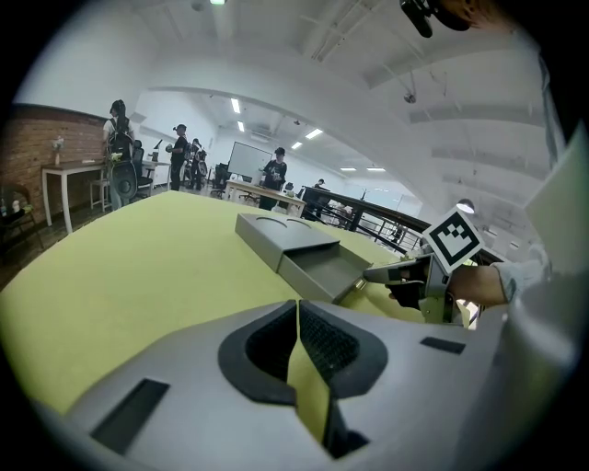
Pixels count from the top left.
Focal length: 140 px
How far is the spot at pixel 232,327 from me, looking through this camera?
~0.063 metres
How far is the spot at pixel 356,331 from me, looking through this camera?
~0.058 metres
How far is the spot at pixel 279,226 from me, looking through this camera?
~0.346 metres
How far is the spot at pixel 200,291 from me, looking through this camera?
~0.153 metres
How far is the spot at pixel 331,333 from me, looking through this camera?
~0.066 metres
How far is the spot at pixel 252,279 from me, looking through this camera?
~0.212 metres
